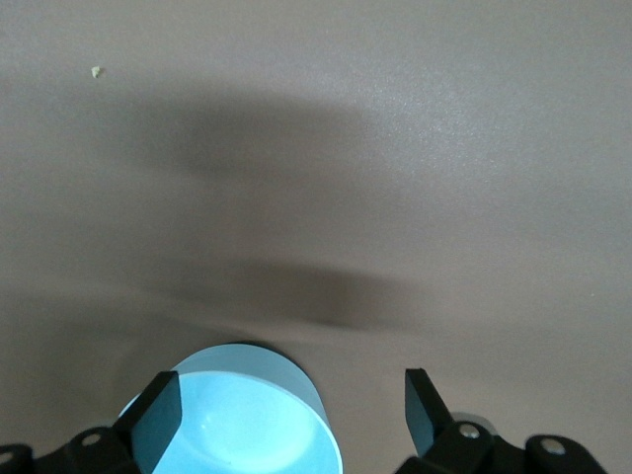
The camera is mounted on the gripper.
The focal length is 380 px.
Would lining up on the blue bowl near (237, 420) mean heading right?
No
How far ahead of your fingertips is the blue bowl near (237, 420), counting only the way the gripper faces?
Approx. 0.066 meters.
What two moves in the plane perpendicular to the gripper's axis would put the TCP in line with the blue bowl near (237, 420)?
0.039 meters left and 0.061 meters down.
